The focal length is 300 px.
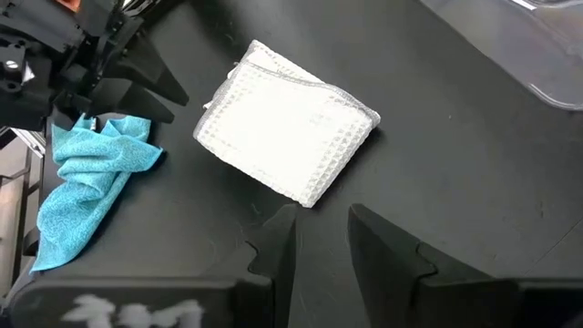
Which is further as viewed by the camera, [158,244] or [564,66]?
[158,244]

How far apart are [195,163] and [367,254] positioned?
297 millimetres

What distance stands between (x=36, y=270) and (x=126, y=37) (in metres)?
0.34

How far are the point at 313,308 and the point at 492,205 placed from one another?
0.511 ft

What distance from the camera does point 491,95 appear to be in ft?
0.78

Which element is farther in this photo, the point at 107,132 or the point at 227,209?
the point at 107,132

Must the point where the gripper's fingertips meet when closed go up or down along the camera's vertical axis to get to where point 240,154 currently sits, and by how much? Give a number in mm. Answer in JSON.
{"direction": "up", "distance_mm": 30}

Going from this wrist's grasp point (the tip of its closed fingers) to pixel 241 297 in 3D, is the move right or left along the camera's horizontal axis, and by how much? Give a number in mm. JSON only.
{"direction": "left", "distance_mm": 17}

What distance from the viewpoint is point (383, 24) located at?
1.007 ft

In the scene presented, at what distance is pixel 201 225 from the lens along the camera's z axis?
310 millimetres

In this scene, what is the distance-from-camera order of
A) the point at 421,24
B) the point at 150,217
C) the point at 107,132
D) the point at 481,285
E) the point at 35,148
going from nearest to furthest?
1. the point at 481,285
2. the point at 421,24
3. the point at 150,217
4. the point at 107,132
5. the point at 35,148

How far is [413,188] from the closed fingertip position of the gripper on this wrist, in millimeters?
154

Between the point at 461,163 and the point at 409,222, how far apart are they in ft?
0.20

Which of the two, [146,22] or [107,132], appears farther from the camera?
[146,22]

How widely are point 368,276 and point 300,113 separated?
0.21 m

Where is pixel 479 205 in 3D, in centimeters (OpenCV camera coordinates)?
(13.6, 2.9, 21.4)

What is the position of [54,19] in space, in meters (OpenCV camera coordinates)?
(-0.180, -0.109, 0.217)

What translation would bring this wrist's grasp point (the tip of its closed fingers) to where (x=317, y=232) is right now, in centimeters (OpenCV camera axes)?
(1.0, 4.0, 14.6)

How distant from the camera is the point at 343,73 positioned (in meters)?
0.30

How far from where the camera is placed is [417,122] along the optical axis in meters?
0.25

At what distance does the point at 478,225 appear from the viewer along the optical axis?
0.21 metres

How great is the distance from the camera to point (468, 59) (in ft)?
0.84

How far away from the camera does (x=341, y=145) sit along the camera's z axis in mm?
257

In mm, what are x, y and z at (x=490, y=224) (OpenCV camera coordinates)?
(140, 42, 207)

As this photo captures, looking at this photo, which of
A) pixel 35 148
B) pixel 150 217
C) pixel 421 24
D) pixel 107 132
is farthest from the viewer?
pixel 35 148

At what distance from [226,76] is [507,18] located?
0.989ft

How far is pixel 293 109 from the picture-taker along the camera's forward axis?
0.921 ft
